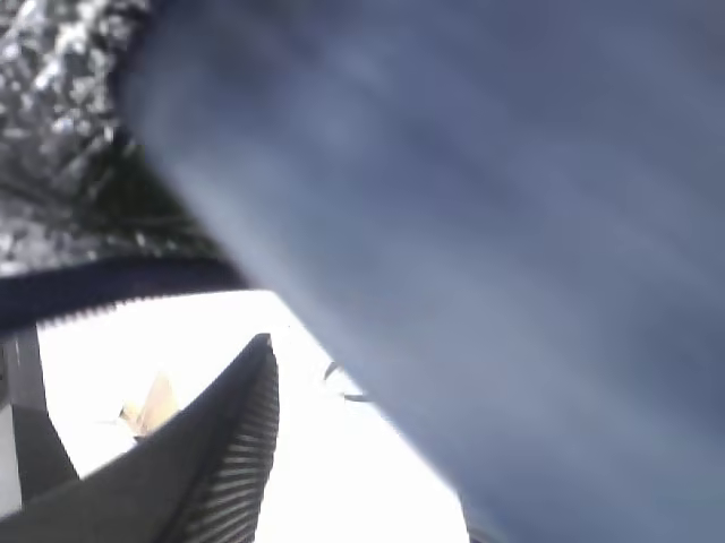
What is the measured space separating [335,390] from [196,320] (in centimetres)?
13.5

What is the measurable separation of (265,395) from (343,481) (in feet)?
0.48

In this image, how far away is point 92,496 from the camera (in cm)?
6.4

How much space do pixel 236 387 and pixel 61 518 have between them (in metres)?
0.04

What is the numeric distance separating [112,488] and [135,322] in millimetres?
360

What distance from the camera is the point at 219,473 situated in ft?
0.24

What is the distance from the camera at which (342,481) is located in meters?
0.23

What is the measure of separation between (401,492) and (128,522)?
171 millimetres

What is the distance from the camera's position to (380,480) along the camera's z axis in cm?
22.1

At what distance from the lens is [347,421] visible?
0.791 ft

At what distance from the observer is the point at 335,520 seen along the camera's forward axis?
0.23 meters

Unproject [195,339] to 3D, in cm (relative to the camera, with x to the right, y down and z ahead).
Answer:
(-10.4, 5.5, 34.2)

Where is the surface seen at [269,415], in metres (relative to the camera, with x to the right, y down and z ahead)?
(-0.018, 0.031, 0.105)

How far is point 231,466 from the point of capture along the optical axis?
0.263ft

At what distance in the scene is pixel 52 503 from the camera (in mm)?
62

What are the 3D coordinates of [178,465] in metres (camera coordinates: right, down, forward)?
(-0.024, 0.027, 0.071)

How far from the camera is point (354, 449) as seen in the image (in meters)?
0.23
